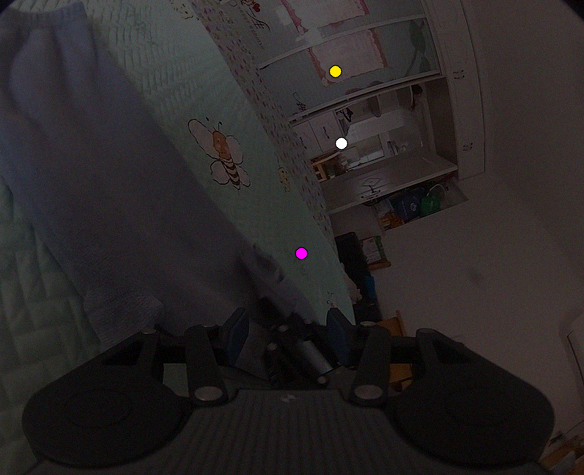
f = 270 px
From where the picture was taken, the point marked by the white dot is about 2.36 m away.
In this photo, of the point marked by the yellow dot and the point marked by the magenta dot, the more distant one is the point marked by the yellow dot.
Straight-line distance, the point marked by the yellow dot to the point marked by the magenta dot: 2.00 m.
